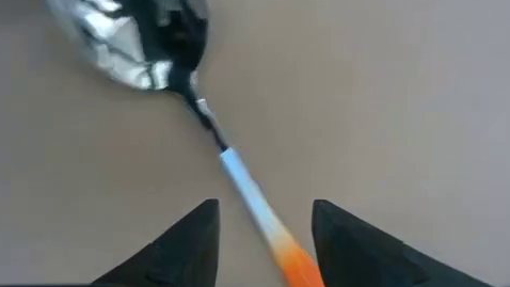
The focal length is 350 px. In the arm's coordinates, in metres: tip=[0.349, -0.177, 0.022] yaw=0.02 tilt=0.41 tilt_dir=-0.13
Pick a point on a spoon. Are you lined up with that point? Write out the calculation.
Spoon: at (127, 2)
Going straight down, the gripper lands at: (221, 164)
Gap right in the image ≈ -0.030 m
Gap up in the image ≈ 0.063 m
Image right, in the arm's axes = (cos(yaw), sin(yaw)) = (cos(0.02), sin(0.02)) = (1.000, 0.020)
Image up, in the arm's axes = (-sin(yaw), cos(yaw)) = (-0.020, 1.000)
Move = gap right × image right + gap up × image up = -0.030 × (1.000, 0.020) + 0.063 × (-0.020, 1.000) = (-0.031, 0.062) m
Goal = tip + move = (0.349, -0.177) + (-0.031, 0.062) = (0.318, -0.115) m
Distance to move = √((-0.031)² + 0.062²) = 0.069 m
Lined up (within 0.02 m)? 0.069 ≥ 0.02, so no
